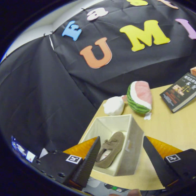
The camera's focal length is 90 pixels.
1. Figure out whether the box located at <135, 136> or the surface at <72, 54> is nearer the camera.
Pretty sure it's the box located at <135, 136>.
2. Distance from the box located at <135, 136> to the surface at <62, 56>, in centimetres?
approx 117.9 centimetres
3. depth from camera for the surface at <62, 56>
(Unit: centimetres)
92.2 centimetres or so.
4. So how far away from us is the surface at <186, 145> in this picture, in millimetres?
Roughly 148 millimetres from the viewpoint.
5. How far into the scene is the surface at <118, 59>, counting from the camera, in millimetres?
Roughly 720 millimetres.
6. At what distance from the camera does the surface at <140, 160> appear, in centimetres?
The camera is 23.6 centimetres from the surface at <140, 160>.
